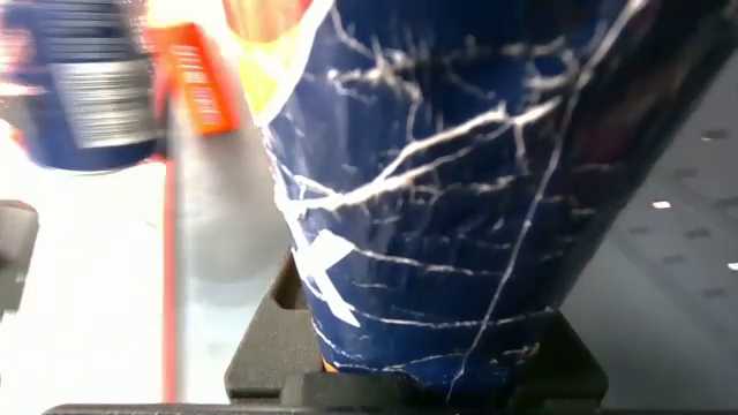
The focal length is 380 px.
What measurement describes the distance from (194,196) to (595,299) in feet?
1.023

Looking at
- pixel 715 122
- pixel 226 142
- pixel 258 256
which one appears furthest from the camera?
pixel 226 142

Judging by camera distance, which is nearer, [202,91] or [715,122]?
[715,122]

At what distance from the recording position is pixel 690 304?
22.9 centimetres

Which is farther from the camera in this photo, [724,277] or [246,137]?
[246,137]

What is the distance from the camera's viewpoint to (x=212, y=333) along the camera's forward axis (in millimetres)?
234

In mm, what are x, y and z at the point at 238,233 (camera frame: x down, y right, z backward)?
(20, -99, -290)

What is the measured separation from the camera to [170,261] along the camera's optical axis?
0.275 meters

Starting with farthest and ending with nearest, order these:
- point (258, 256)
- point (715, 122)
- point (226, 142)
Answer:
1. point (226, 142)
2. point (258, 256)
3. point (715, 122)

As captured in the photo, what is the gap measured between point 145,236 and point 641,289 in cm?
36.3

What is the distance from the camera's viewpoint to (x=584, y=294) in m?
0.246

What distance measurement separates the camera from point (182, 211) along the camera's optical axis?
0.307 m

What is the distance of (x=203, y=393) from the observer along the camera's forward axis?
209mm

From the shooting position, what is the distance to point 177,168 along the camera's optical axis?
1.125 feet

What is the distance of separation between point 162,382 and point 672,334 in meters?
0.303

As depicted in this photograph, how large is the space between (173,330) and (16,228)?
1.070 feet

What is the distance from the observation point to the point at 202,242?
11.20 inches

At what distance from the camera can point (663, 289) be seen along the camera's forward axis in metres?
0.245

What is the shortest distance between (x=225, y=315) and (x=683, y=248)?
287 millimetres

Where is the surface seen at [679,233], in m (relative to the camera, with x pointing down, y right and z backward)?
(0.016, 0.190, -0.226)

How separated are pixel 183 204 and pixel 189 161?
0.056 metres

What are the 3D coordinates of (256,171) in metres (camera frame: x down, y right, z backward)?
(-0.032, -0.099, -0.338)
